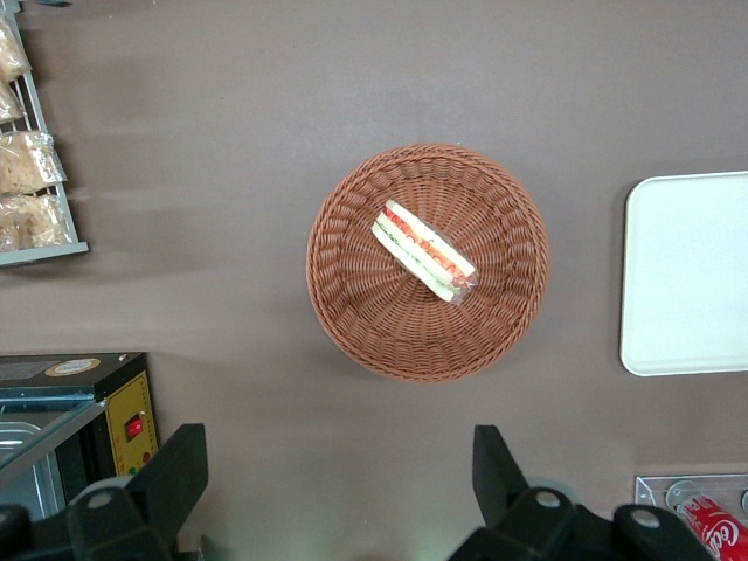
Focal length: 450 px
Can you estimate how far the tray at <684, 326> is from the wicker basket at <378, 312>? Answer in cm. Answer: Around 41.4 centimetres.
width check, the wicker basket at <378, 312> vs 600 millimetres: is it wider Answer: Nope.
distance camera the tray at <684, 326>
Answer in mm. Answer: Around 608 millimetres.
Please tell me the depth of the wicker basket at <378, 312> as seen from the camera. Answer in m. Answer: Around 0.608 metres.
